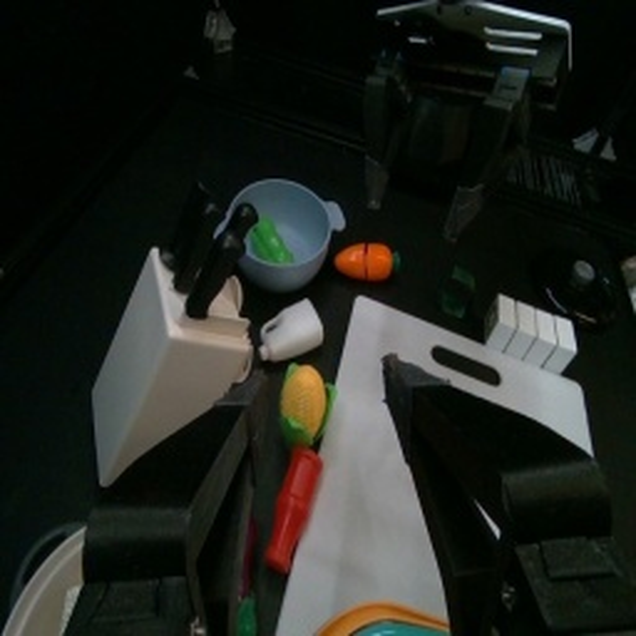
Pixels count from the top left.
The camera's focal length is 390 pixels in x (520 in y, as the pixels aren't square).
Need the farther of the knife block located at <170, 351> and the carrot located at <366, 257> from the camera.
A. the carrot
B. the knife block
A
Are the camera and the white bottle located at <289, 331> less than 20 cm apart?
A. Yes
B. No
B
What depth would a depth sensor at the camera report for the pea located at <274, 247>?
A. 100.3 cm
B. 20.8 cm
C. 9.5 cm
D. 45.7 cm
D
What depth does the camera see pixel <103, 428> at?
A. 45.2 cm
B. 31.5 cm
B
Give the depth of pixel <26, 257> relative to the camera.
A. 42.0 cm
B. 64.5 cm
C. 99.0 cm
A
